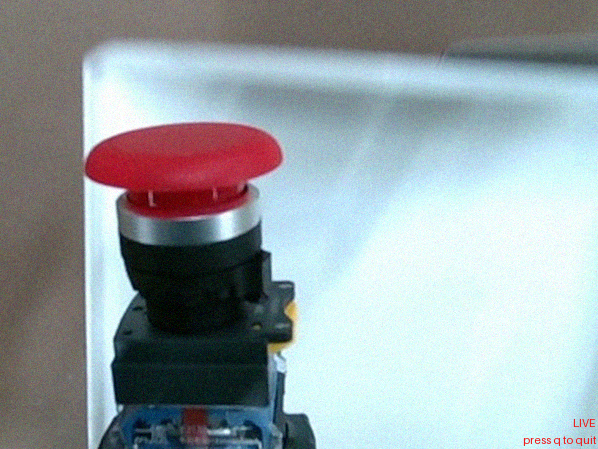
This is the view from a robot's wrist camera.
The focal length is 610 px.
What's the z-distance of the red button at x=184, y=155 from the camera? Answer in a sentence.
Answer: The camera is 11.4 cm from the red button at x=184, y=155.
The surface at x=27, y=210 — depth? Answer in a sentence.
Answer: I'd estimate 33.5 cm.
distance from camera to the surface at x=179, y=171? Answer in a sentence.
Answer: Its depth is about 11.2 cm.
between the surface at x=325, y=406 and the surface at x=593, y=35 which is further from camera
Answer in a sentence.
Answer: That's the surface at x=593, y=35.
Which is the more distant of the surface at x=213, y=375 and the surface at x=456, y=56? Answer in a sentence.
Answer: The surface at x=456, y=56 is the more distant one.
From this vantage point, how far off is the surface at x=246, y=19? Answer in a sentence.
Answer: I'd say 33.1 cm.
